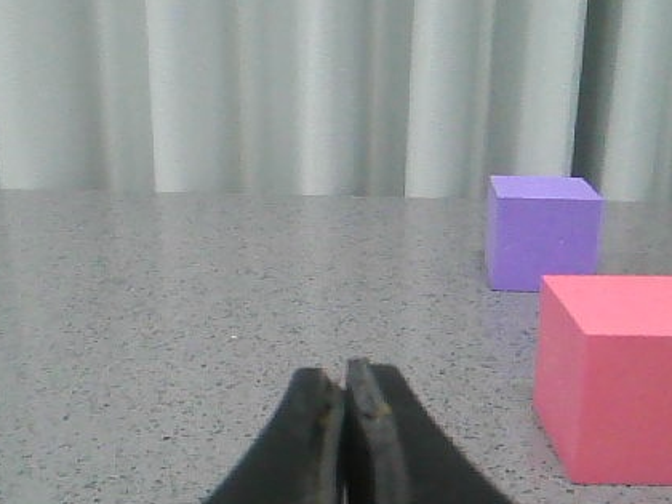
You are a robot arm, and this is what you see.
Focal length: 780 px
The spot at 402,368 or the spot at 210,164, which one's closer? Comparing the spot at 210,164 and the spot at 402,368, the smaller distance from the camera belongs to the spot at 402,368.
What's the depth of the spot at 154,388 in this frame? Relative to the camera, the spot at 154,388 sits at a depth of 362 mm.
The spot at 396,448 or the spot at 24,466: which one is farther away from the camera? Of the spot at 396,448 and the spot at 24,466, the one with the larger depth is the spot at 24,466.
